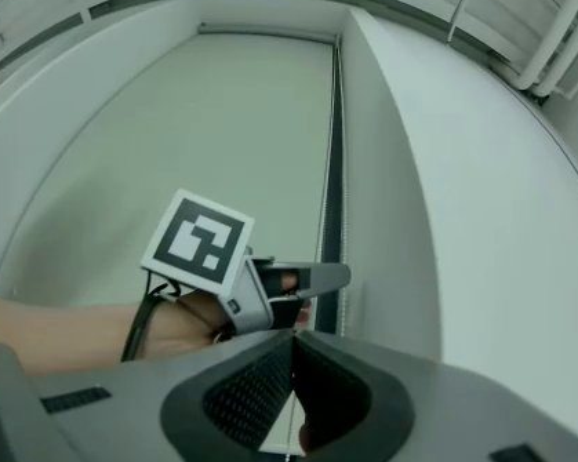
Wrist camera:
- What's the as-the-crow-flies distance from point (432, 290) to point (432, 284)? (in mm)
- Around 4 mm
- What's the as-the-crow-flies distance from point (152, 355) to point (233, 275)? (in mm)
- Around 99 mm
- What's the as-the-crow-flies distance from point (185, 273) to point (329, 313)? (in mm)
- Around 249 mm
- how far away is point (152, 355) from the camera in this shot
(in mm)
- Around 137 mm
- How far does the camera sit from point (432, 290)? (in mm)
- Around 129 mm
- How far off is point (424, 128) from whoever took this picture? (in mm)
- Around 191 mm
